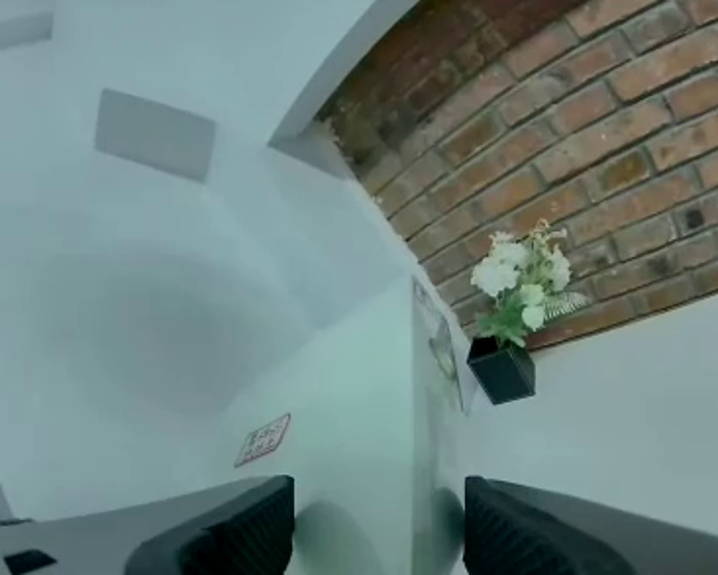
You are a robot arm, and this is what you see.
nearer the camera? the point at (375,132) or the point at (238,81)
point at (238,81)

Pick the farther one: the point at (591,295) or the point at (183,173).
point at (183,173)

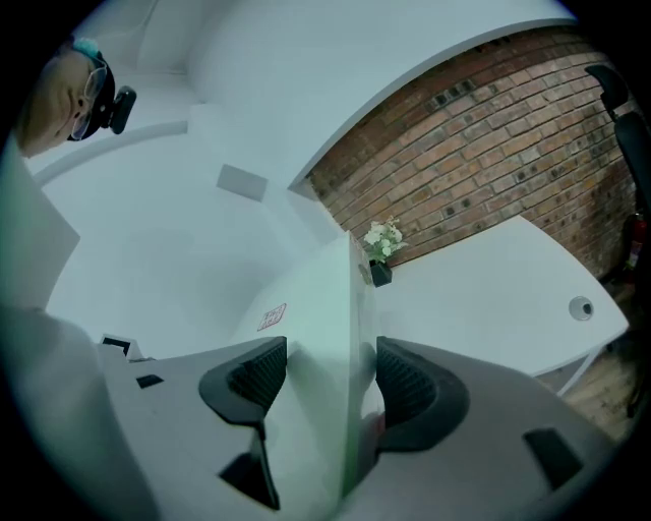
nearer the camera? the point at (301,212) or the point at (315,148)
point at (315,148)

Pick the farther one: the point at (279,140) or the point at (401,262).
point at (401,262)

